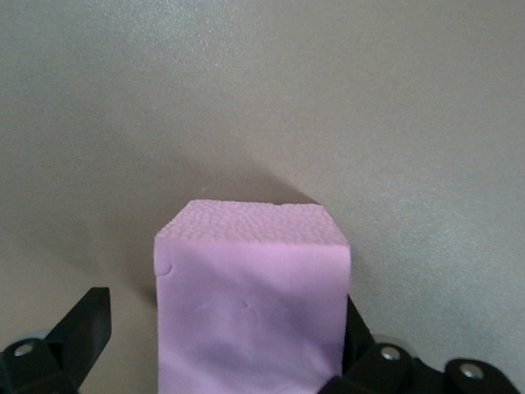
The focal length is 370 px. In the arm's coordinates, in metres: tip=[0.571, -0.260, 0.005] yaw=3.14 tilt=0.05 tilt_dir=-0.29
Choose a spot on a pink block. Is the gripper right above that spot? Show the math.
Pink block: pixel (253, 303)
Going straight down, the gripper lands at: (219, 308)
Offset right in the image: about 0.017 m
Offset up in the image: about 0.026 m
Image right, in the arm's axes = (cos(yaw), sin(yaw)) = (cos(3.14), sin(3.14)) = (-1.000, 0.002)
Image up, in the arm's axes = (-sin(yaw), cos(yaw)) = (-0.002, -1.000)
Move = offset right * image right + offset up * image up = 0.017 * (-1.000, 0.002) + 0.026 * (-0.002, -1.000) = (-0.017, -0.026) m
New position = tip + move = (0.571, -0.260) + (-0.017, -0.026) = (0.554, -0.286) m
Distance to move = sqrt((-0.017)^2 + (-0.026)^2) = 0.031 m
Lined up (within 0.02 m)? 0.031 >= 0.02, so no
